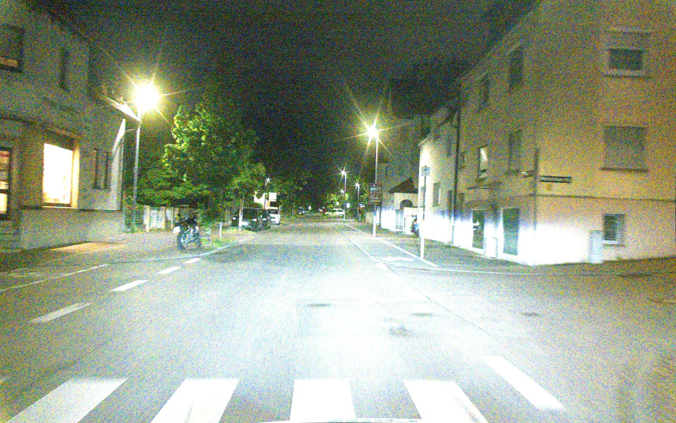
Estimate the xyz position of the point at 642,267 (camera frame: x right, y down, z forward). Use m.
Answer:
(7.57, 1.43, 14.38)

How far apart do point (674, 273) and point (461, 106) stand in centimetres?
1373

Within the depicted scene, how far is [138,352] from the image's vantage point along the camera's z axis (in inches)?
241

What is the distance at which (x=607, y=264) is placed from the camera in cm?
1541

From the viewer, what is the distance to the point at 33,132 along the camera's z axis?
1711cm

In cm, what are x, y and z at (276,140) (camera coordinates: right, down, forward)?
(-788, -755, 6643)

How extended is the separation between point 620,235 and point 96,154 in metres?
19.1

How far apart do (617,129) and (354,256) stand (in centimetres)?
889

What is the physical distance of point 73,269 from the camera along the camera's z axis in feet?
45.6

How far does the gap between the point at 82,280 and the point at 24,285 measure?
112 centimetres

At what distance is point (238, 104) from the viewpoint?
24.2 metres

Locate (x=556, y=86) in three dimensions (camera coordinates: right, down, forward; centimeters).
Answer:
(627, -342, 1673)

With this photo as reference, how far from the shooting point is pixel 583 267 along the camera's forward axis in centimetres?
1481

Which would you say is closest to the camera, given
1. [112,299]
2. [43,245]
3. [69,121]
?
[112,299]

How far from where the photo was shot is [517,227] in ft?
59.4

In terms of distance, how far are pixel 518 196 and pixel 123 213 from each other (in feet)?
54.8

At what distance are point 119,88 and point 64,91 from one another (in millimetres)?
4985

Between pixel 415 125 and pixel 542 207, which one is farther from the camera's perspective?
pixel 415 125

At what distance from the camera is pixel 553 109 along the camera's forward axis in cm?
1671

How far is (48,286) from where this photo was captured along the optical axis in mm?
10967

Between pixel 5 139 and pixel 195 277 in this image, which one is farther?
pixel 5 139

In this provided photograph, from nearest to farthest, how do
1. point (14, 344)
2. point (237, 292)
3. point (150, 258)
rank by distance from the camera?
point (14, 344)
point (237, 292)
point (150, 258)

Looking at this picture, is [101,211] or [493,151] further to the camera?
[101,211]
